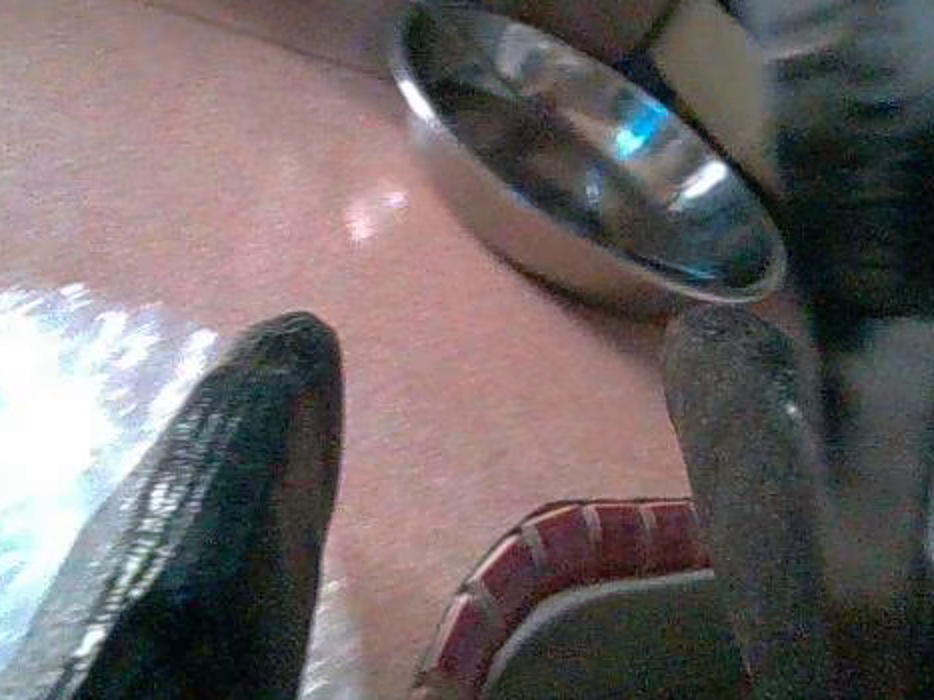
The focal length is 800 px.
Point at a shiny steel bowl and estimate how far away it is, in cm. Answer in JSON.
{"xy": [583, 183], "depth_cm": 32.7}
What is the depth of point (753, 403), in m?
0.078
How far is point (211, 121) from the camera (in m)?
0.237
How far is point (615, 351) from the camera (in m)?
0.256
